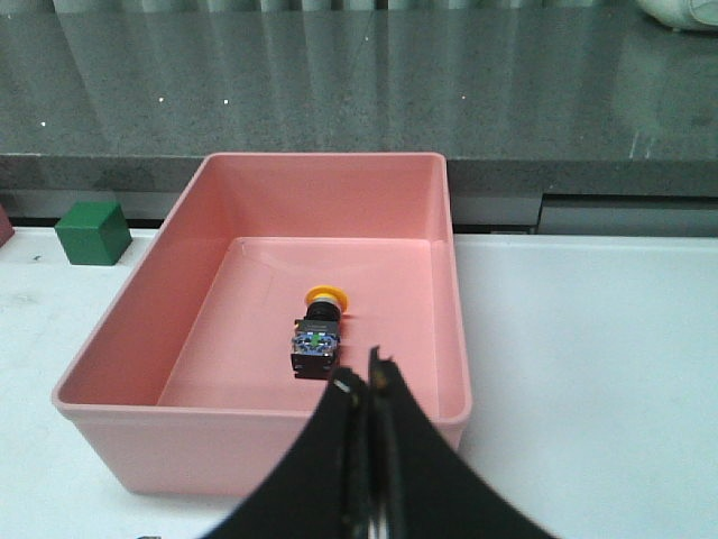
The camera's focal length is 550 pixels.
Any idea how far the point at (x=31, y=263) is from the point at (x=305, y=458)? Use metres.
0.608 meters

How far are the point at (x=526, y=229) and the point at (x=603, y=462) from each other? Use metres.
0.282 meters

Give the depth of the point at (x=305, y=458) relative to the camera. Use metres.
0.079 meters

closer one? the point at (x=641, y=288) / the point at (x=526, y=229)
The point at (x=641, y=288)

What's the camera's distance to the point at (x=121, y=508)? Use metres.
0.367 meters

